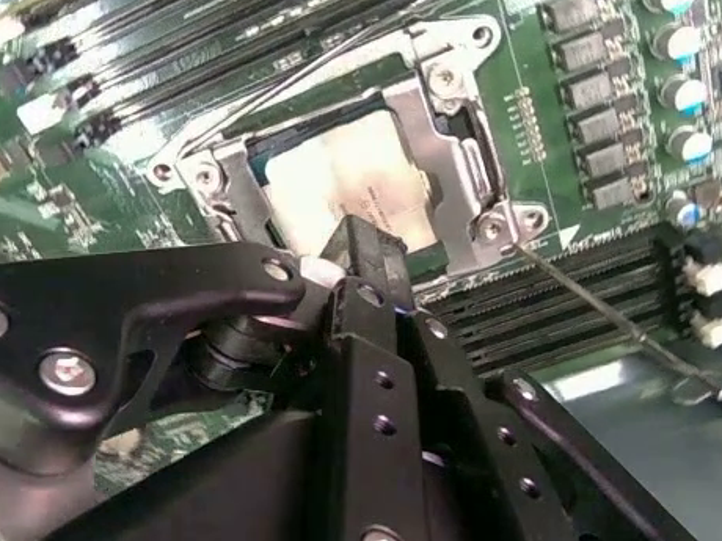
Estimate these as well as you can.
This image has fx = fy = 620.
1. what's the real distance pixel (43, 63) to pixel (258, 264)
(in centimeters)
8.5 centimeters
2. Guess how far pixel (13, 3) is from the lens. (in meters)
0.153 meters
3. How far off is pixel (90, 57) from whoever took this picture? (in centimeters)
15.8 centimeters
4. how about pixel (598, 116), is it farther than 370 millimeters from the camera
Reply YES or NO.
NO
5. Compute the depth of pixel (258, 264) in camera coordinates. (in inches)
4.5 inches
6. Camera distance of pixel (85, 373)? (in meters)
0.072 meters
